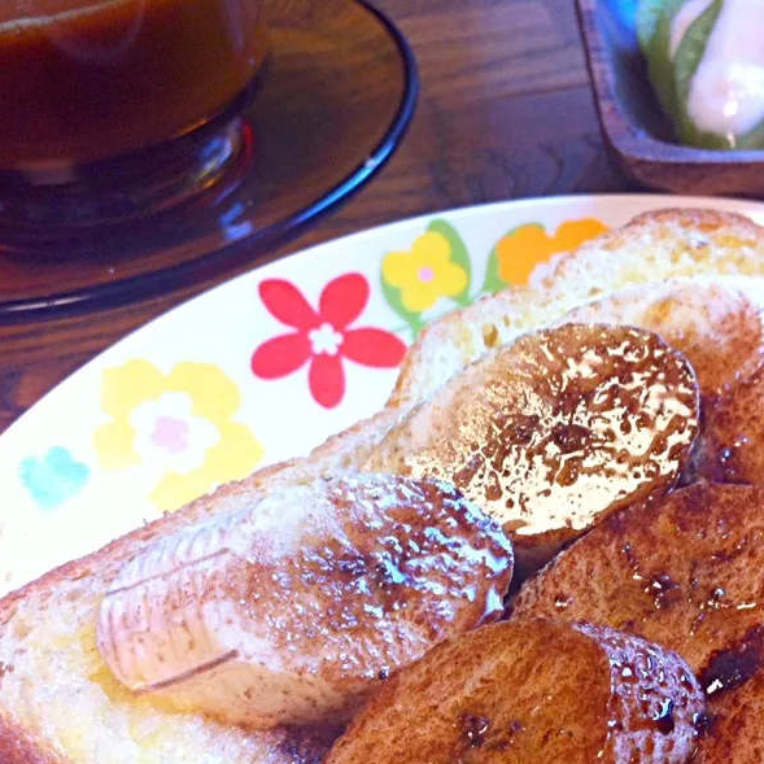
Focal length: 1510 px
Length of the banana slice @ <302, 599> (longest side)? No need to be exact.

about 5 centimeters

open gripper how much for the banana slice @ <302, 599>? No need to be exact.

about 3 centimeters

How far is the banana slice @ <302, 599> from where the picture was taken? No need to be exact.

about 17 centimeters

